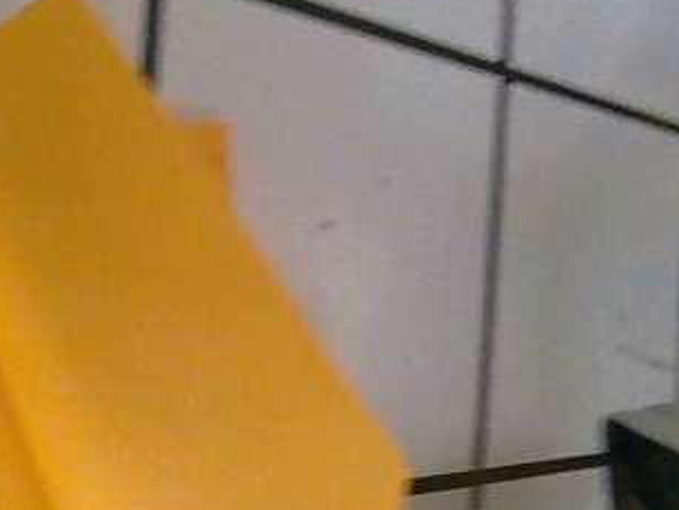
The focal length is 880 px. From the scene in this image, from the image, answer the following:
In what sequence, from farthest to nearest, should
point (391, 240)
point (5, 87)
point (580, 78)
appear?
point (580, 78) > point (391, 240) > point (5, 87)

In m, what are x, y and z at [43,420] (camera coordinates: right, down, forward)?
(-0.045, 0.025, 0.130)

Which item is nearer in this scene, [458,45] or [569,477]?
[458,45]

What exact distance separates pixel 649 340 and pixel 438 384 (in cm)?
9.7

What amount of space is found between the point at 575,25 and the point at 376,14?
0.251 ft

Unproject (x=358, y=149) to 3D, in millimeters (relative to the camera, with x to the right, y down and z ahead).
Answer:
(4, -22, 188)

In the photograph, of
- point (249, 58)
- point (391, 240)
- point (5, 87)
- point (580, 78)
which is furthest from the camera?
point (580, 78)

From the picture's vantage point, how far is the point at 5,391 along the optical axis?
134 millimetres

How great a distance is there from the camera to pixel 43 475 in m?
0.14

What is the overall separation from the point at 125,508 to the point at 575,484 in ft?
0.50

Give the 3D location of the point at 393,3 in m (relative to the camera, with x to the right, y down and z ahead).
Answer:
(0.012, -0.055, 0.194)

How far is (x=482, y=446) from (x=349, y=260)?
65mm

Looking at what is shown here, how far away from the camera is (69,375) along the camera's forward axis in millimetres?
127

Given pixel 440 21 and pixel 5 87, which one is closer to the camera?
pixel 5 87

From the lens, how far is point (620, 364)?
10.30 inches

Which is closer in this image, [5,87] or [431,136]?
[5,87]

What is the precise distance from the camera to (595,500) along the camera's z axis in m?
0.26

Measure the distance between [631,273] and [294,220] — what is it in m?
0.13

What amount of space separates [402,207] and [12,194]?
0.10 m

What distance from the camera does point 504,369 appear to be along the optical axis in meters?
0.22

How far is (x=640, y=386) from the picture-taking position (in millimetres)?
270

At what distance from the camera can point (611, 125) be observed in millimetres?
255

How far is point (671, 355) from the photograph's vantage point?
282 millimetres
